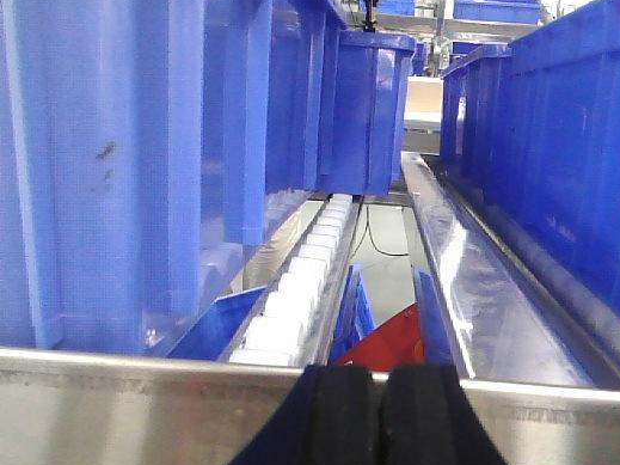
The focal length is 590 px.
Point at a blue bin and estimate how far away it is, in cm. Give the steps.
Position in the image: (364, 120)
Edges: (355, 192), (374, 33)
Size in the image = sqrt((374 - 355)^2 + (192 - 33)^2) = 160 px
True size: about 18.1 cm
Depth = focal length * true size / size in the image = 590 * 18.1 / 160 = 66.7 cm
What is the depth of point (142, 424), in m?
0.183
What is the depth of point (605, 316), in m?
0.315
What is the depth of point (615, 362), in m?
0.296
